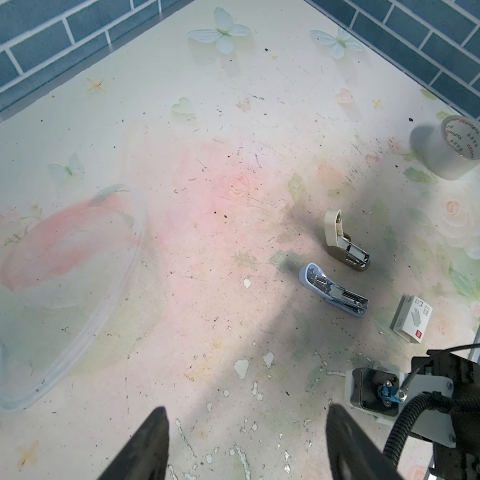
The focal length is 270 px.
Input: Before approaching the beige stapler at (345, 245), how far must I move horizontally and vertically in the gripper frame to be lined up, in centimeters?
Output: Move the gripper 14.5 centimeters right and 6.4 centimeters down.
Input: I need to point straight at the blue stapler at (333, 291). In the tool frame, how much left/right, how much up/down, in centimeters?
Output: The sideways and vertical offset from the gripper's axis to the blue stapler at (333, 291) is 12.3 centimeters right and 11.1 centimeters down.
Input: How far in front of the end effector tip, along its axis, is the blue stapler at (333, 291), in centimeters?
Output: 24.8 centimeters.
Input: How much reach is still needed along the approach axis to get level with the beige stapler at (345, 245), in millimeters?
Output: Still 286 millimeters.
